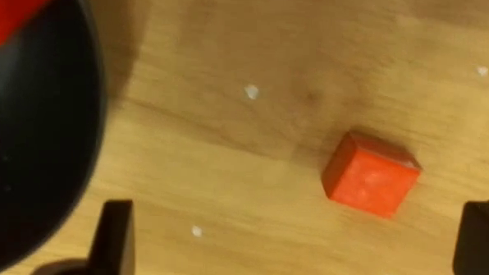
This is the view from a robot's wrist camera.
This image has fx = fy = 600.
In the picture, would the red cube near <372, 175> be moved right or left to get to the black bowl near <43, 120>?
left
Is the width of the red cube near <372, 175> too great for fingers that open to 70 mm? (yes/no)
no
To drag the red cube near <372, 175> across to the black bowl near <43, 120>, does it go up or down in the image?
up
